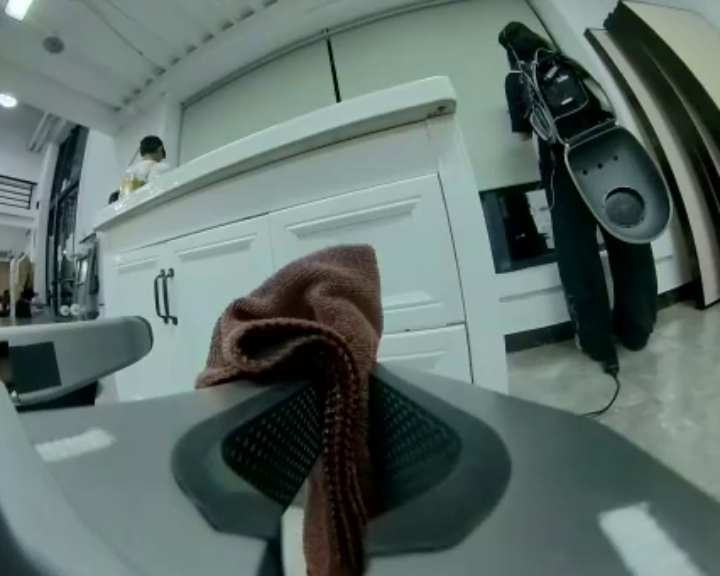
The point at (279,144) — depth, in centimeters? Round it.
Estimated at 37 cm.
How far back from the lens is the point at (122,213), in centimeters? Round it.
That's 51 cm.
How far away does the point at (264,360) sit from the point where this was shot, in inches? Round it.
I'd estimate 4 in.
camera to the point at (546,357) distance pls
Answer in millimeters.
Close to 1164 mm.
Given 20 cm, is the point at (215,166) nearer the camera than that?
no
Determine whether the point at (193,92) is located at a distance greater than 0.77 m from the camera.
yes
